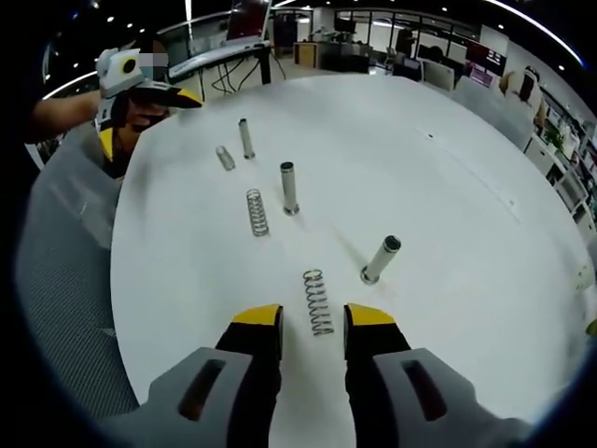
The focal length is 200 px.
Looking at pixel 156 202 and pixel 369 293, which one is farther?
pixel 156 202

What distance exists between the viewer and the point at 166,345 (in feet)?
0.380

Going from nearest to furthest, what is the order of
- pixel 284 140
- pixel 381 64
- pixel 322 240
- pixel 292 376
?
pixel 292 376 < pixel 322 240 < pixel 284 140 < pixel 381 64

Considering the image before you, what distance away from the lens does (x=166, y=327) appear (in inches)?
4.99

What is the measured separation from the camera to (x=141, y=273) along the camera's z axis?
0.510 feet

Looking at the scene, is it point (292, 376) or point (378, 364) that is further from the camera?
point (292, 376)

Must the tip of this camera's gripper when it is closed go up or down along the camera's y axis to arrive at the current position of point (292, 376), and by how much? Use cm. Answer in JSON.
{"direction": "down", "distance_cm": 5.2}

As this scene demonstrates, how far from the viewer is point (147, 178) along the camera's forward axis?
25.4cm

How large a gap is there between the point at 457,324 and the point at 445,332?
0.057 ft

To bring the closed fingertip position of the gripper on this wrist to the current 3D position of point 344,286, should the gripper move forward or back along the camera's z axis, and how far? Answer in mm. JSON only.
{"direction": "forward", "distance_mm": 31}

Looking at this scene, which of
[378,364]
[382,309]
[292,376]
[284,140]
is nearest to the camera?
[378,364]

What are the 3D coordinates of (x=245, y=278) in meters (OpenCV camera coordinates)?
(-0.052, 0.050, 0.161)

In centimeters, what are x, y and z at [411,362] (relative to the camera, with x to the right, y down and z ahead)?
(3.8, 5.1, 5.0)

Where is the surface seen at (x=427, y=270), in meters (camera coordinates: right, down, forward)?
(0.117, 0.047, 0.161)

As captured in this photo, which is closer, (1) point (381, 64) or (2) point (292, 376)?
(2) point (292, 376)

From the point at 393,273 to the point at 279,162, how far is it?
19.2 cm

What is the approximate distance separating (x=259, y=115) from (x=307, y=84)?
272 mm

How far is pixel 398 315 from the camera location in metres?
0.138

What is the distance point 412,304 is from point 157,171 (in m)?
0.401

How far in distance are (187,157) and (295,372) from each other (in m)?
0.335

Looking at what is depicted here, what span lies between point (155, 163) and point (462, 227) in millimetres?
494

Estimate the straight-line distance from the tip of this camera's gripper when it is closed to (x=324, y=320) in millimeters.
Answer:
23

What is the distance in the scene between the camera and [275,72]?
3.620 meters

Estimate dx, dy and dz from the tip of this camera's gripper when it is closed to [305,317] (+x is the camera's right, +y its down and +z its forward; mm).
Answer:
(-4, 13, 16)

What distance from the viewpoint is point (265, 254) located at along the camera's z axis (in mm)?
175

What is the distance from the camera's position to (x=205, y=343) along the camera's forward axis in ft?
0.406

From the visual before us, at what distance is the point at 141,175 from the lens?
26.0 centimetres
